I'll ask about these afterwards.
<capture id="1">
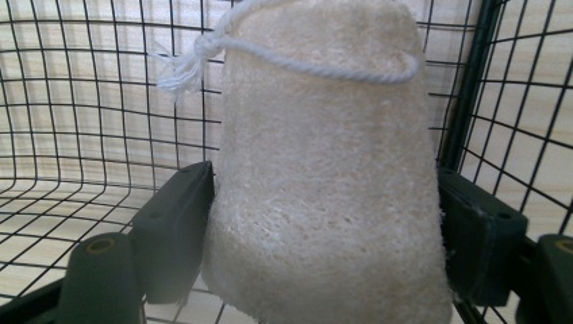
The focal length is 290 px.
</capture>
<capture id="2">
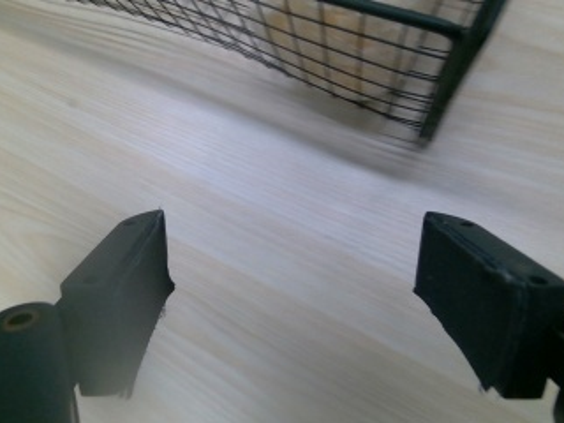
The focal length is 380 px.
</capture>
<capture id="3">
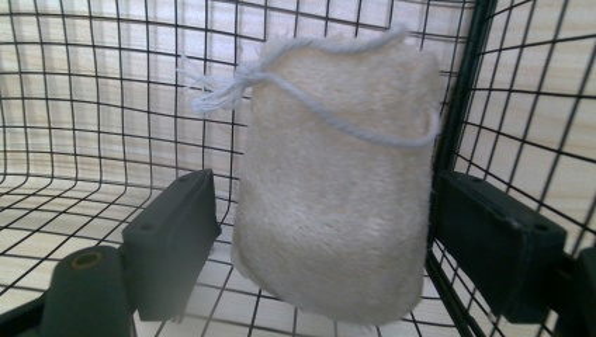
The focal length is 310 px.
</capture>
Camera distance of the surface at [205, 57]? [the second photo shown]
20.6 cm
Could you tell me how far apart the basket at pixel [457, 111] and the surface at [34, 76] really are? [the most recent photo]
19.6 cm
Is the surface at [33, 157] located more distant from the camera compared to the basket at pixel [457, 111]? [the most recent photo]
Yep
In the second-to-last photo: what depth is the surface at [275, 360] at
16.7 cm
